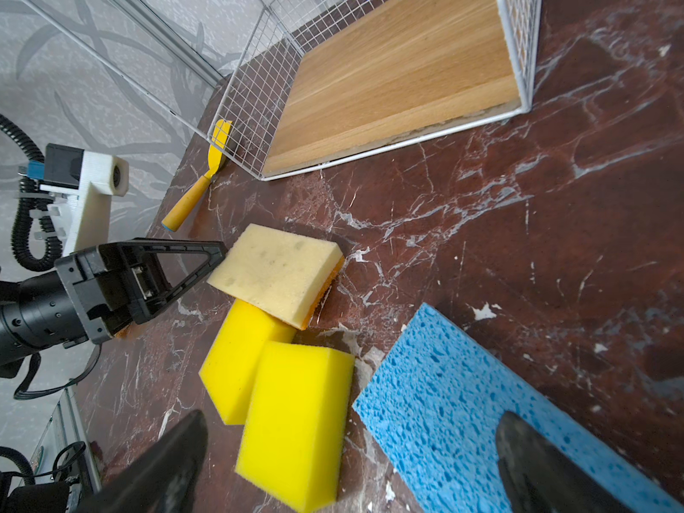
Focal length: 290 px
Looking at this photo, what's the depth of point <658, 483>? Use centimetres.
roughly 10.7 cm
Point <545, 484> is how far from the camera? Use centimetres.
roughly 7.0 cm
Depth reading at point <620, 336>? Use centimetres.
roughly 12.8 cm
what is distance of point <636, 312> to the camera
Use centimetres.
roughly 12.7 cm
